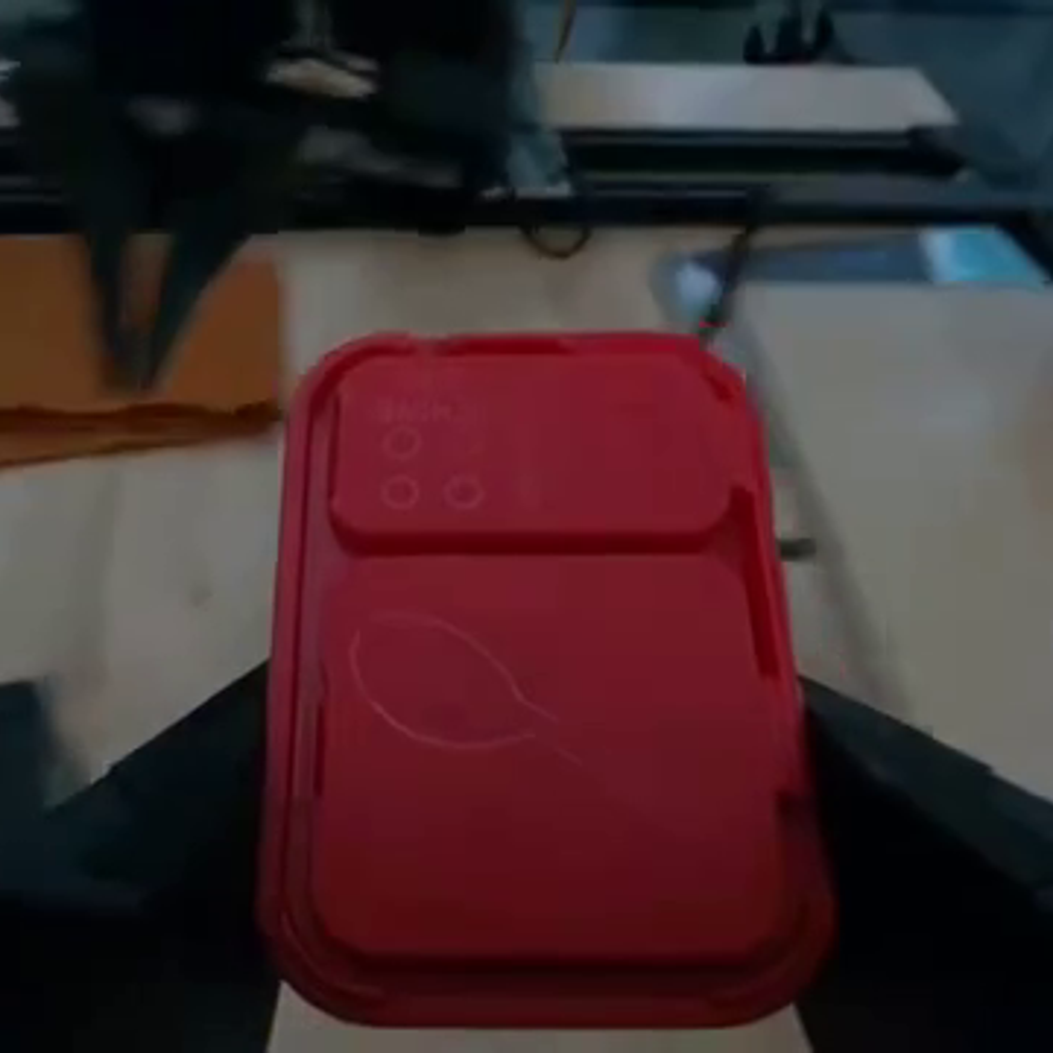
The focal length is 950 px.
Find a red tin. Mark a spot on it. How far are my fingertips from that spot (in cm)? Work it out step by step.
Where the fingertips would meet: pixel (517, 694), depth ≈ 10.9 cm
Red tin: pixel (536, 668), depth ≈ 8.2 cm
Forward = object depth - fingertip depth = 8.2 - 10.9 = -2.7 cm
Right of the fingertips ≈ -0.1 cm
Down from the fingertips ≈ -0.7 cm
Distance = √(forward² + right² + down²) = √((-2.7)² + (-0.1)² + (-0.7)²) = 2.8 cm
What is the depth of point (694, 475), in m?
0.088
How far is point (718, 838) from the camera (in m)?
0.077
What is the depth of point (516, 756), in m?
0.079
